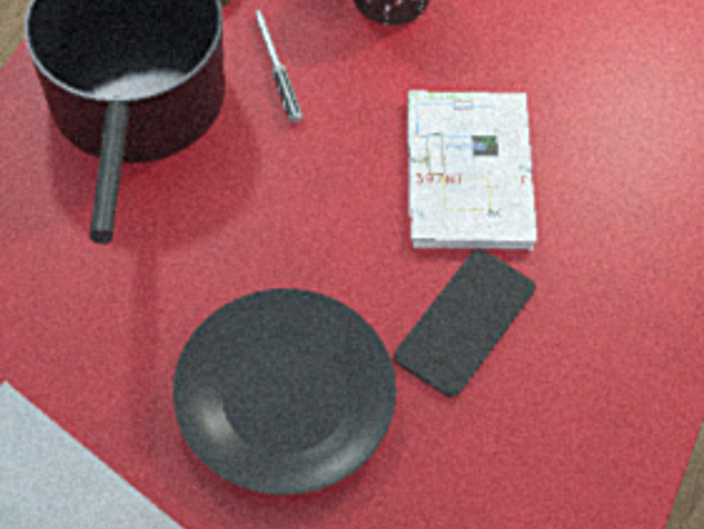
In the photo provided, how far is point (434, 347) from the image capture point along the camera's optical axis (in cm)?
119.8

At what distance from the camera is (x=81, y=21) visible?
4.433ft

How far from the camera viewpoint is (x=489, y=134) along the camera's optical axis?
131.1 centimetres

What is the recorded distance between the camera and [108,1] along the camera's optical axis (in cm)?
135.1

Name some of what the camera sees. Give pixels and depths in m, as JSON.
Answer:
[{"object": "pot", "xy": [129, 48], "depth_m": 1.366}, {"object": "book", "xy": [469, 171], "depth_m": 1.287}]

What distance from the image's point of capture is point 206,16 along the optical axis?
132.4 centimetres

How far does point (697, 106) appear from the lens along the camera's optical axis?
1.36 meters

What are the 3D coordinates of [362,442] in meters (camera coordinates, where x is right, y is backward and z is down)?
(0.009, -1.139, 0.164)

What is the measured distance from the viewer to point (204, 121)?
4.262ft

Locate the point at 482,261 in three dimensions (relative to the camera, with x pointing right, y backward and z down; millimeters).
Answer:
(131, -1246, -2)

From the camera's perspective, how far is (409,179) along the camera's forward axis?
51.13 inches

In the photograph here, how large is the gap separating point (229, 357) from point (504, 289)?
0.923ft
